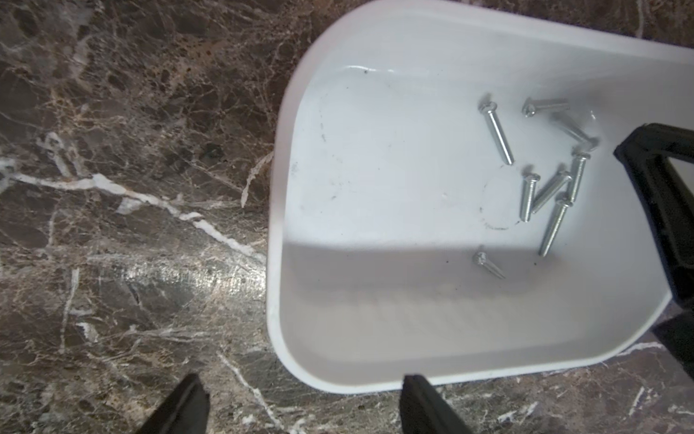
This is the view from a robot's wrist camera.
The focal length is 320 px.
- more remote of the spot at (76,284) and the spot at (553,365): the spot at (553,365)
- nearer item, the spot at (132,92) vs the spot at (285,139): the spot at (285,139)
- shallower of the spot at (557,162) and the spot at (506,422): the spot at (557,162)
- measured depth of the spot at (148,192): 152mm
